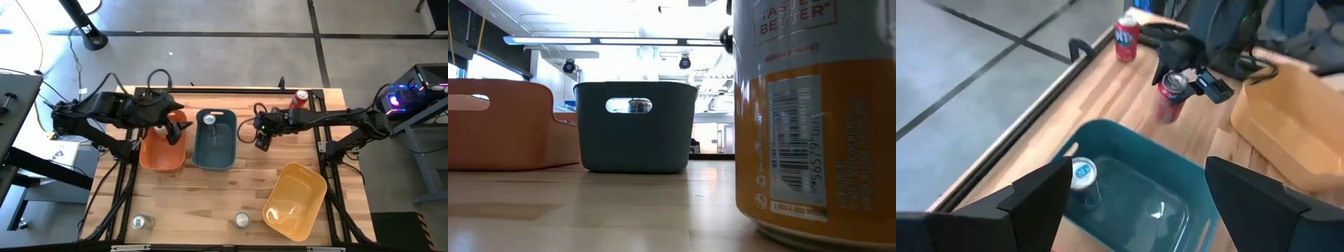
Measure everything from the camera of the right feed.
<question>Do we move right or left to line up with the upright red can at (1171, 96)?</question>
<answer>Right.</answer>
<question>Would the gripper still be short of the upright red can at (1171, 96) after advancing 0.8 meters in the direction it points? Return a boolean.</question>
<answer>False</answer>
